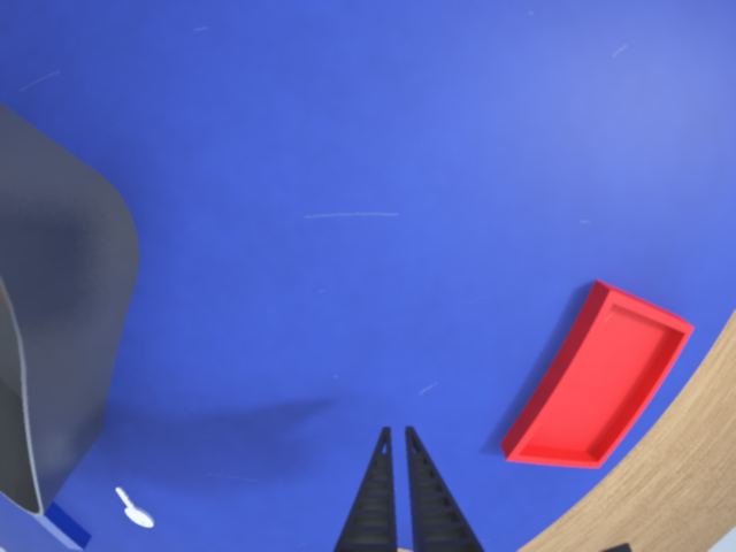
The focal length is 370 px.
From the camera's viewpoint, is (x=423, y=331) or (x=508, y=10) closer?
(x=508, y=10)

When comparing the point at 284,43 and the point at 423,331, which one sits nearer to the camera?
the point at 284,43

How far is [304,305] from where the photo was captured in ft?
0.508

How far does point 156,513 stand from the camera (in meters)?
0.224

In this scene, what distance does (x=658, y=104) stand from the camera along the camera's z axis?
11.9 cm

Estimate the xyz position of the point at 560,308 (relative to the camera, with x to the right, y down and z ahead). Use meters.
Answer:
(0.088, 0.015, 0.154)

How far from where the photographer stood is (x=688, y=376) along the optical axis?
0.557 feet

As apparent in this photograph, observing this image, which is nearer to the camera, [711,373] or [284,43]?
[284,43]

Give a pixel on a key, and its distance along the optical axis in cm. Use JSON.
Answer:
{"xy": [135, 511], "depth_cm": 22.1}

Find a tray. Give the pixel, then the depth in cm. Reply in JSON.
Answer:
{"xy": [598, 382], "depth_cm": 16.5}

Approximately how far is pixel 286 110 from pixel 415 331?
10.4 cm

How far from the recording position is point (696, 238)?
5.49 inches

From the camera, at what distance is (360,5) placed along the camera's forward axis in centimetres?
11.2

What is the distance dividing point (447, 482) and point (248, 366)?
0.134m

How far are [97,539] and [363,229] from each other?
45.9cm

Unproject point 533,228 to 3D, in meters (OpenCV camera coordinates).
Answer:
(0.067, -0.019, 0.141)

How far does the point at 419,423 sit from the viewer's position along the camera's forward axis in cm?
17.7

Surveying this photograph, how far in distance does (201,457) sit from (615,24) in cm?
31.1

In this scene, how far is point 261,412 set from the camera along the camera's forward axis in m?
0.177

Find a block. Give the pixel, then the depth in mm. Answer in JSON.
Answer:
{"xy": [64, 528], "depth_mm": 239}
